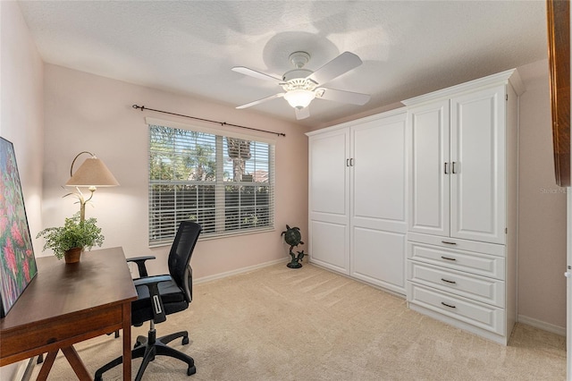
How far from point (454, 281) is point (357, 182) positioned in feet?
5.17

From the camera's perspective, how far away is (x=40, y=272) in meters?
1.60

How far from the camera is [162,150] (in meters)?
3.17

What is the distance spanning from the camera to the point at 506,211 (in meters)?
2.21

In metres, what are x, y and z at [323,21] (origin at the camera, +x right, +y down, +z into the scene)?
(0.27, -1.21, 1.85)

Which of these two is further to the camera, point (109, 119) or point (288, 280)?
point (288, 280)

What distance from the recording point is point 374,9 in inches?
68.6

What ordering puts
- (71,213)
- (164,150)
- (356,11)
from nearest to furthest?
(356,11) → (71,213) → (164,150)

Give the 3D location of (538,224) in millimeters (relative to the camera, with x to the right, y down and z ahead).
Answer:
(2386, 325, 2436)

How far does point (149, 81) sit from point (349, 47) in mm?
2175

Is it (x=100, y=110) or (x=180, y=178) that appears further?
(x=180, y=178)

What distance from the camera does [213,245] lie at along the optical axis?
356cm

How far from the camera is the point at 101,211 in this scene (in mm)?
2746

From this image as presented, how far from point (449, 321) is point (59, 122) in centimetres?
427

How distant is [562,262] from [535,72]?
5.80ft

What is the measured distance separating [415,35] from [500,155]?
1.24 metres

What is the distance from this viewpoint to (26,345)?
1054 mm

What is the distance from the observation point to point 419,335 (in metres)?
2.29

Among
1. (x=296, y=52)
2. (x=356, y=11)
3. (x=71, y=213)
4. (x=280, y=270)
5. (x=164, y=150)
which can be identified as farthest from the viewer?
(x=280, y=270)

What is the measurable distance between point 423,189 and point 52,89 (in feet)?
12.5

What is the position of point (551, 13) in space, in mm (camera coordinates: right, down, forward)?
(376, -250, 365)

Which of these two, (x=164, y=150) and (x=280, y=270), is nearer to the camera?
(x=164, y=150)

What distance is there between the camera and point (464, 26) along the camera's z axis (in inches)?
75.5
